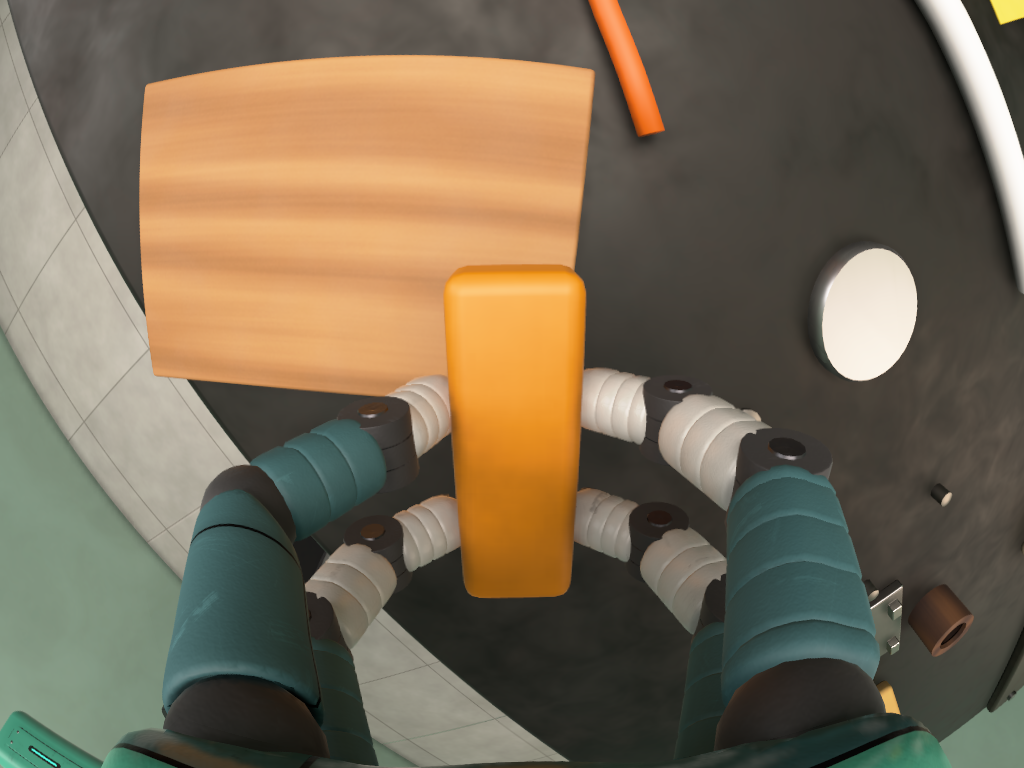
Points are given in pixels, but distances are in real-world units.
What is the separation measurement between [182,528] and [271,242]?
4.910 ft

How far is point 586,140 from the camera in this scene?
0.239 m

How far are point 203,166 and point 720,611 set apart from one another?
322 mm

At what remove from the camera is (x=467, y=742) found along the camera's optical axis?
1.742 meters

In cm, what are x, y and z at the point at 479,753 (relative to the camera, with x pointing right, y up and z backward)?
(-14.6, -166.5, -178.6)

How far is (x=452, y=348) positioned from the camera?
10.9 centimetres

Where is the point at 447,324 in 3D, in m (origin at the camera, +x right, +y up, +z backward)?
(-0.014, 0.013, -0.108)

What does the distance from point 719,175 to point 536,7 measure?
0.470ft

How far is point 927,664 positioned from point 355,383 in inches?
34.91

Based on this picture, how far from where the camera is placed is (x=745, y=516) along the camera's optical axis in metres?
0.066

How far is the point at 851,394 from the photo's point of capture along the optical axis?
308 mm

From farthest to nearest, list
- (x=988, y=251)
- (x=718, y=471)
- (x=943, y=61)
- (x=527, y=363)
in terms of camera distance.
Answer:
(x=988, y=251) → (x=943, y=61) → (x=527, y=363) → (x=718, y=471)

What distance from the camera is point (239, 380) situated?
0.933 ft

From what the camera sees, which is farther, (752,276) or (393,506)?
(393,506)

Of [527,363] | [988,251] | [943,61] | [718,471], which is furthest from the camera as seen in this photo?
[988,251]

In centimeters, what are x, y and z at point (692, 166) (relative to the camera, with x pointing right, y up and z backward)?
(10.4, 12.5, -25.3)

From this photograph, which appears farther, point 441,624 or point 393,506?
point 441,624

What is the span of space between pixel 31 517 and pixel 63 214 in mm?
892

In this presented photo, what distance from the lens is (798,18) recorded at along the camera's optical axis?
0.213 meters

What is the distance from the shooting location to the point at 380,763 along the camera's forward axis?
1670 millimetres

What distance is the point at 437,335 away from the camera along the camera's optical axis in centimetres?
27.7

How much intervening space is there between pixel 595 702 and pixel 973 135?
62.6 centimetres

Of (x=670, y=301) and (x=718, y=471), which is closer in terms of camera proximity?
(x=718, y=471)
